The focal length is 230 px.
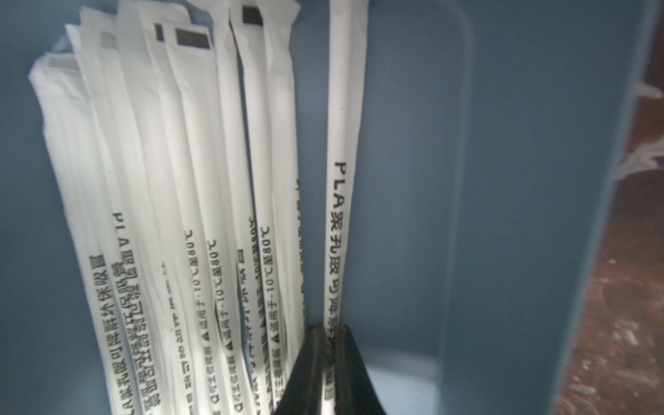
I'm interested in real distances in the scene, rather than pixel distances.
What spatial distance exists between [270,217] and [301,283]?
0.093 feet

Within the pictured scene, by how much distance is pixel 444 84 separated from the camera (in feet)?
0.245

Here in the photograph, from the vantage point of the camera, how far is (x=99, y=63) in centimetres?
8.0

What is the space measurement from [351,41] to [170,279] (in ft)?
0.358

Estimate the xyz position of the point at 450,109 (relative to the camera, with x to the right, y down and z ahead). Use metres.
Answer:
(0.041, -0.029, 0.076)

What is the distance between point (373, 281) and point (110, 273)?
0.109m

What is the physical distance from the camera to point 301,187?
3.49 inches

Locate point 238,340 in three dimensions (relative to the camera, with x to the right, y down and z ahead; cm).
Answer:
(-3.9, 5.6, 10.4)

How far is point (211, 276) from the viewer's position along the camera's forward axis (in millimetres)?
95

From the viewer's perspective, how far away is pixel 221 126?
8.4 cm

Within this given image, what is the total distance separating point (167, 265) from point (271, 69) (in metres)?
0.082

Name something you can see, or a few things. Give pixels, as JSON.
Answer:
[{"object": "storage box", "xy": [502, 179]}]

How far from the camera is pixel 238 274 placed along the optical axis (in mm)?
97

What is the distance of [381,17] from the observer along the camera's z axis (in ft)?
0.241

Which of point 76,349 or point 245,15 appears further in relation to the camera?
point 76,349

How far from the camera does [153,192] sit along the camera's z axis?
8.9 cm

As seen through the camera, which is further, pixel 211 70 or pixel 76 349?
pixel 76 349
